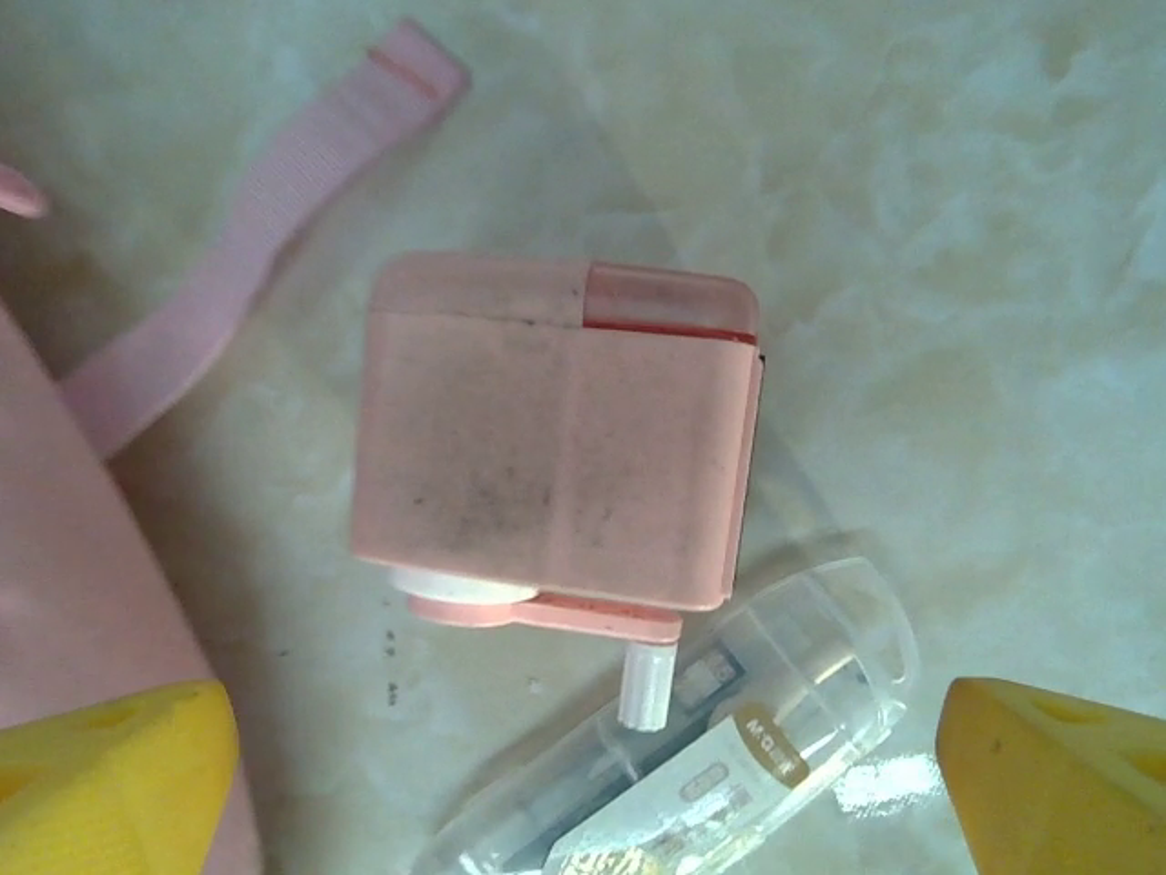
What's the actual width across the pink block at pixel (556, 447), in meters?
0.074 m

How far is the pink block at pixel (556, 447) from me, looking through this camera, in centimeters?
13.1 cm

